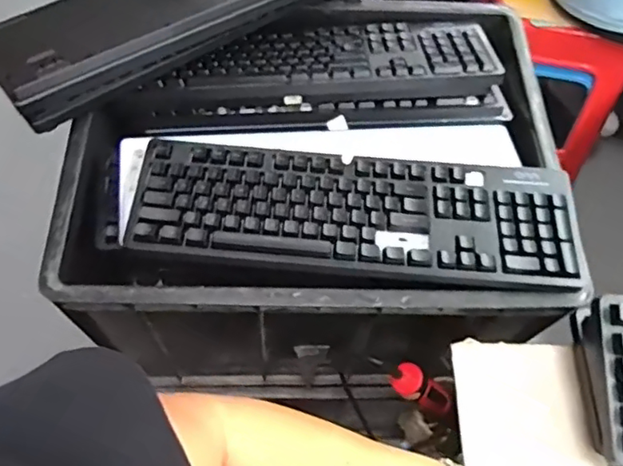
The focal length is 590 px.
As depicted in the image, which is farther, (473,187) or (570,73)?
(570,73)

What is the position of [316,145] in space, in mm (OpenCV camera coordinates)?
(6, -99, 661)

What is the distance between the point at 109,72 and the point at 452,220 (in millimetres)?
374

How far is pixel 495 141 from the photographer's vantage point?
2.267ft

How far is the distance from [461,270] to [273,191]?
0.20 m

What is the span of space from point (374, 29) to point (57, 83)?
1.270ft

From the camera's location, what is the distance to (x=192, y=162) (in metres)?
0.60

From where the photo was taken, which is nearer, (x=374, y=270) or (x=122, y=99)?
(x=374, y=270)

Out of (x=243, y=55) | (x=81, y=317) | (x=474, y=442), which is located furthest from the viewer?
(x=243, y=55)

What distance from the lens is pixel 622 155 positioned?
1.72 metres

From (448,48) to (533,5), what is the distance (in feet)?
1.82

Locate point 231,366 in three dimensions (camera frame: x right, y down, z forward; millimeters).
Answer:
(-116, 194, 847)

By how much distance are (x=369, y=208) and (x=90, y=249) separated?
0.29 meters

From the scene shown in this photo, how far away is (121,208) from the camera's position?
577 millimetres

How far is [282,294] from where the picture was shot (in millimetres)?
559

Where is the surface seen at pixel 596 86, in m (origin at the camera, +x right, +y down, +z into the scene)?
(0.584, -0.301, 1.201)

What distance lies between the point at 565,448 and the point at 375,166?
32.6 cm

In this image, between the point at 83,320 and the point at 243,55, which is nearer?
the point at 83,320

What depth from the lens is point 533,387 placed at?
0.57m

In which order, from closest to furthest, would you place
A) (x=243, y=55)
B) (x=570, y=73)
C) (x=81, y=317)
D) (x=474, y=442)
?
(x=474, y=442) → (x=81, y=317) → (x=243, y=55) → (x=570, y=73)

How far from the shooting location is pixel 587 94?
4.003 ft

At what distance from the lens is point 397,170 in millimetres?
613

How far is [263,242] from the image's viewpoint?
559mm
